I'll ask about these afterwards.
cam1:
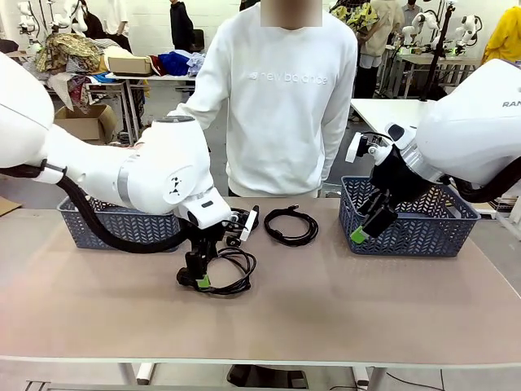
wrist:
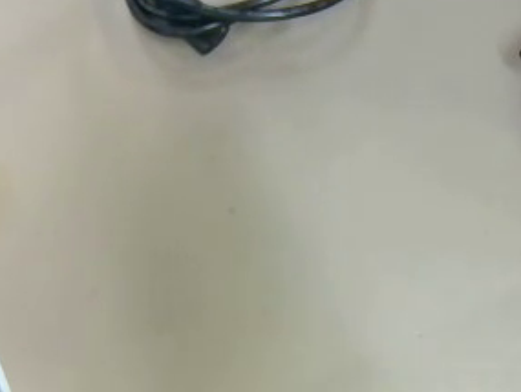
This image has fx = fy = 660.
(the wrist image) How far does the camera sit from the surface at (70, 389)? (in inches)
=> 13.7 in
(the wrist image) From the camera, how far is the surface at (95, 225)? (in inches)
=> 14.4 in
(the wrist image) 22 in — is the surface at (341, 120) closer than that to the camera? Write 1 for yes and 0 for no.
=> 1
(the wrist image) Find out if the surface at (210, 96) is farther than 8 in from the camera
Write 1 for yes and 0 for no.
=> 1
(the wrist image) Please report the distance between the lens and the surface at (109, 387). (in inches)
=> 13.6 in
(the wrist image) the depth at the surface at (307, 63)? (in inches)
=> 14.9 in
